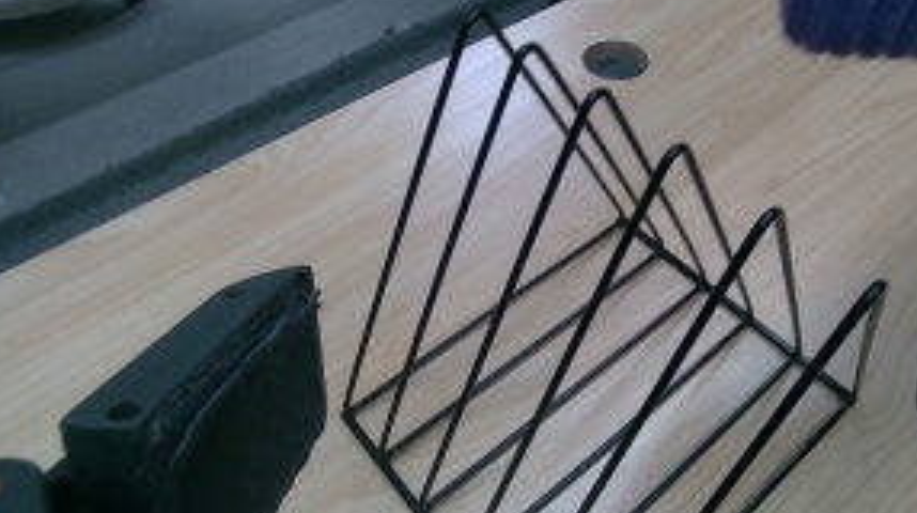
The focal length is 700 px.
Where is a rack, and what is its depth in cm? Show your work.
Location: (585, 408)
Edges: (391, 247), (759, 504)
Apparent size = √((759 − 391)² + (504 − 247)²) = 449 px
Physical size ≈ 23.4 cm
Distance = focal length × physical size ÷ apparent size = 700 × 23.4 ÷ 449 = 36.5 cm
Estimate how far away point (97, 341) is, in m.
0.359
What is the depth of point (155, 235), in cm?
40.4
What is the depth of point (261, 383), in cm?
7.4
